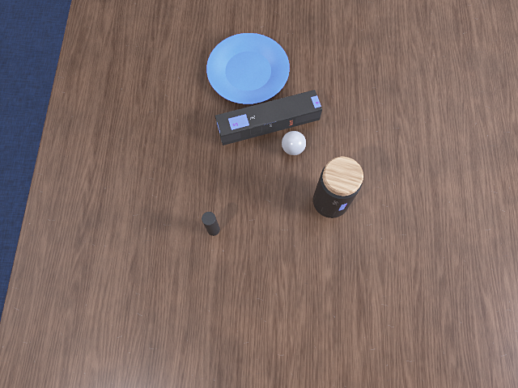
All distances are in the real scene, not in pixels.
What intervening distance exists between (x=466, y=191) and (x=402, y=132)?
0.152m

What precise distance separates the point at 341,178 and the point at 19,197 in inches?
48.34

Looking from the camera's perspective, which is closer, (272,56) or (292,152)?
(292,152)

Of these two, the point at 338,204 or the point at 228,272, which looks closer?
the point at 338,204

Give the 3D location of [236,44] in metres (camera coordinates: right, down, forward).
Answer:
(-0.043, -0.289, 0.859)

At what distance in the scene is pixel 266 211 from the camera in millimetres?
762

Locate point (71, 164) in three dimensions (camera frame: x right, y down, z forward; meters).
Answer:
(-0.335, -0.053, 0.793)

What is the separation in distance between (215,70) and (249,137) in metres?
0.151

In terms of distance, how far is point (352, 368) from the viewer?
0.681m

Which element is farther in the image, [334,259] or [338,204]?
[334,259]

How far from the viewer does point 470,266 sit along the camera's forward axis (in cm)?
72.9

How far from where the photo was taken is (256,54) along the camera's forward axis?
0.859m

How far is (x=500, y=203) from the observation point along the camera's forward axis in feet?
2.504

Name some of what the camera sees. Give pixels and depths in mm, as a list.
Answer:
- ball (294, 143): 758 mm
- plate (248, 68): 849 mm

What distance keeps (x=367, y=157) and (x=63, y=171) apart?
1.777 ft

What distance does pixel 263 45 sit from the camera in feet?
2.812

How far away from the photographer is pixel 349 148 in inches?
31.44

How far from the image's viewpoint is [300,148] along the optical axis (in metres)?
0.764
